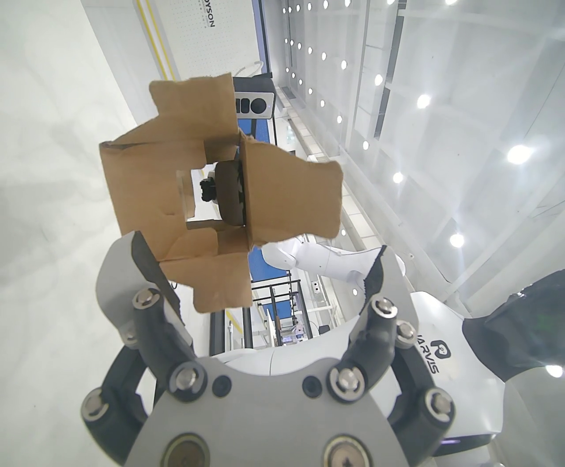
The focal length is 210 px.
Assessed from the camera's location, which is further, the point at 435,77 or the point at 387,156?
the point at 387,156

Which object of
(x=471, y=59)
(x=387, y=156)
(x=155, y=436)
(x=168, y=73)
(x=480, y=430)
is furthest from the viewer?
(x=387, y=156)

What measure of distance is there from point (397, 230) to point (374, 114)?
277.3 centimetres

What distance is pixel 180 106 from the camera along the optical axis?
9.8 cm

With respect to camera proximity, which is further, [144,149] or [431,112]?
[431,112]

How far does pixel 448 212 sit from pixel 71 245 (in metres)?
5.072

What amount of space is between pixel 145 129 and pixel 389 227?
19.035 ft

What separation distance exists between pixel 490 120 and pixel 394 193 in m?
2.207

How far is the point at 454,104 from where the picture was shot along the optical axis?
3215 millimetres

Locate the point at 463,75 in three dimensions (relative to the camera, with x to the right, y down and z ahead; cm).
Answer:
(298.7, -249.4, 294.8)

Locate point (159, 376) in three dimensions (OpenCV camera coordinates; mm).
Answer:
(-33, 41, 61)

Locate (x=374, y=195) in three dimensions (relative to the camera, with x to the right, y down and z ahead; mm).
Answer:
(2686, -1079, 5347)

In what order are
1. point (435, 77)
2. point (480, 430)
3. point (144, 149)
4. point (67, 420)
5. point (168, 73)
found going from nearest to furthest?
point (144, 149) → point (67, 420) → point (480, 430) → point (168, 73) → point (435, 77)

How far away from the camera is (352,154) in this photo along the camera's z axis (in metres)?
5.966

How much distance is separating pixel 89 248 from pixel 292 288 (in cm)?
351.0

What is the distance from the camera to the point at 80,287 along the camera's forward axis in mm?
256

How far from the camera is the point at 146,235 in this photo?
0.446 ft

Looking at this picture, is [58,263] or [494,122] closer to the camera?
[58,263]

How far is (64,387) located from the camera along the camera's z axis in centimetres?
20.4

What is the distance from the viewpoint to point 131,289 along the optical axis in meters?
0.079

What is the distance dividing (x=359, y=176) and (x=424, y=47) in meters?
2.917

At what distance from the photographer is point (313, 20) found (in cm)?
559.2

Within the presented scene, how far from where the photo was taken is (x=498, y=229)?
10.292 ft
